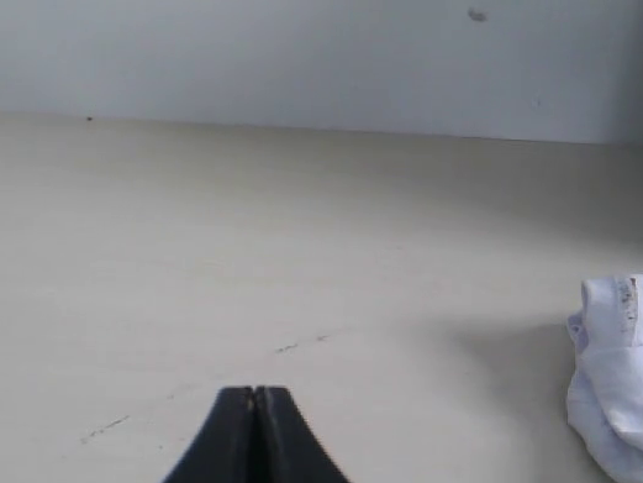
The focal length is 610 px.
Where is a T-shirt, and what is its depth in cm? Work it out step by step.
Location: (613, 371)
Edge pixels: (607, 277), (607, 474)
Span in pixels = 474 − 277 = 197 px
Physical span ≈ 9.9 cm
Depth = focal length × physical span ÷ span in pixels = 610 × 9.9 ÷ 197 = 30.7 cm
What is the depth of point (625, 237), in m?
0.491
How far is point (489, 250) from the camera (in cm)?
47.3
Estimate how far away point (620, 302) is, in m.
0.312
